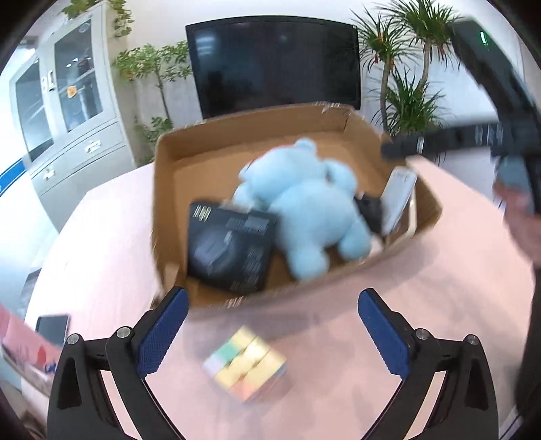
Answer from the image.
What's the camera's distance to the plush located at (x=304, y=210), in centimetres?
22.5 centimetres
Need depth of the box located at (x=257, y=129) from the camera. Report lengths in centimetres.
37.2 centimetres
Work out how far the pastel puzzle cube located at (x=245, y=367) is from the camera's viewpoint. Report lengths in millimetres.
139 millimetres
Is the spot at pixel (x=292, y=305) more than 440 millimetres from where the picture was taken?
no
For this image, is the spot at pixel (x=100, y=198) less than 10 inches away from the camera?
no
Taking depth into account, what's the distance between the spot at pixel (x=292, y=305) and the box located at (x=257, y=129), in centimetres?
31.9 centimetres
